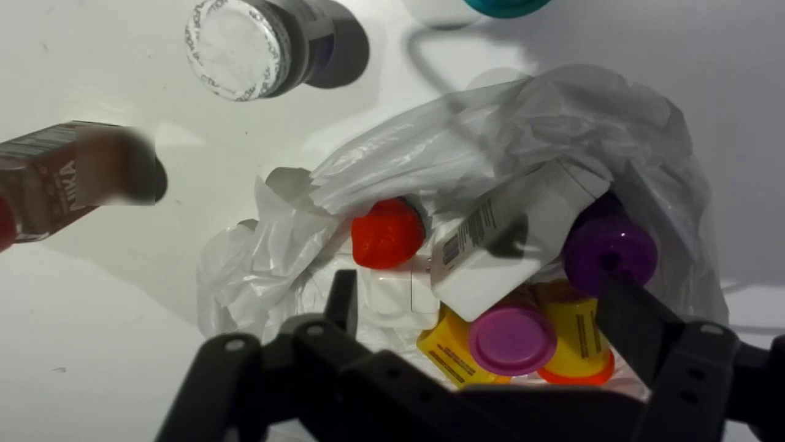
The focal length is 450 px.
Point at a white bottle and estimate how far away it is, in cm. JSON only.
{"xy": [538, 203], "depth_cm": 23.0}
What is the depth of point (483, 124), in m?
0.216
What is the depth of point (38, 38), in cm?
27.1
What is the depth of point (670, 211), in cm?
21.0
